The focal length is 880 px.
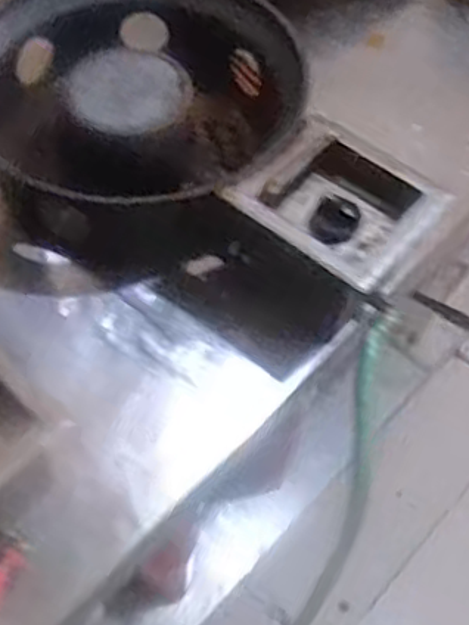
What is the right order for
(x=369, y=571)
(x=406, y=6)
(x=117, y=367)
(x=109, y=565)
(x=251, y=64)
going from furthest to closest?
(x=369, y=571) > (x=406, y=6) > (x=251, y=64) > (x=117, y=367) > (x=109, y=565)

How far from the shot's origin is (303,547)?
4.261 feet

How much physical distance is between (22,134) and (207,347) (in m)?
0.30

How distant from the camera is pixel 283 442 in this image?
113.4 cm

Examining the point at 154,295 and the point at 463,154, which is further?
the point at 463,154

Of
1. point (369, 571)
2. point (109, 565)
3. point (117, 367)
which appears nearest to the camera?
point (109, 565)

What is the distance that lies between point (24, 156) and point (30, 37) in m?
0.13

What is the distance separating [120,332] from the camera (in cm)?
76.5

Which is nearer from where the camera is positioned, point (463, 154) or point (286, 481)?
point (463, 154)

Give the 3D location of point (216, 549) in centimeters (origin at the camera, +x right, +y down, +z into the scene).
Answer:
(-2.4, 29.0, 112.0)

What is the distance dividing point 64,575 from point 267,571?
2.202 ft

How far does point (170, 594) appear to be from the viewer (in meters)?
1.06

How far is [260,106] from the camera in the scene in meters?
0.90

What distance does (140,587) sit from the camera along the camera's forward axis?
1.04 metres

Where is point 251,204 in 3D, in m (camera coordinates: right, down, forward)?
(0.013, -0.086, 0.701)

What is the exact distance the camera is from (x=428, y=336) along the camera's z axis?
134.2cm

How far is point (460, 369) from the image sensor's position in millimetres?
1615

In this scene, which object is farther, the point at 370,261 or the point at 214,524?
the point at 214,524

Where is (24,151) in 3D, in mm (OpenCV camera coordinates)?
(-211, -162, 864)

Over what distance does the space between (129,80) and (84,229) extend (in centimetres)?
14.5

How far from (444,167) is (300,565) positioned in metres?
0.66

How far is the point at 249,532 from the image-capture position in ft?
3.74

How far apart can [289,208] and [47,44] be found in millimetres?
335
